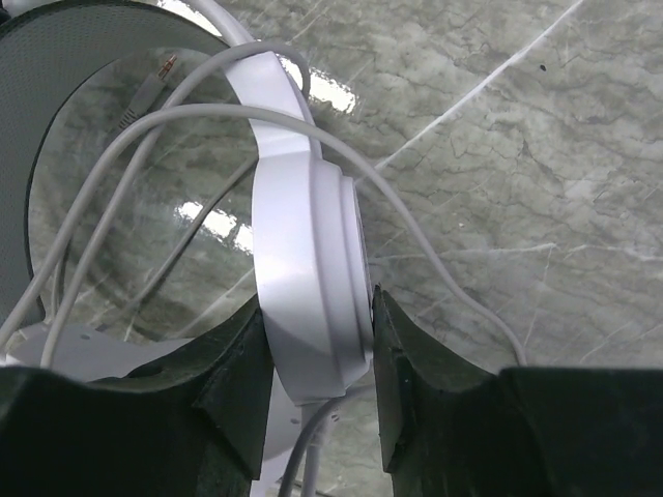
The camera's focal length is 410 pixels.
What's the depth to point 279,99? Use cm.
13.6 cm.
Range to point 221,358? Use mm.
82 mm.
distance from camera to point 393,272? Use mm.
213 mm.
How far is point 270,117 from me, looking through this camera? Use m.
0.133 m.
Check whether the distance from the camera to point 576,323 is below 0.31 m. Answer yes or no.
Yes.
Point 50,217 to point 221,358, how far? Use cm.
20.5 cm.
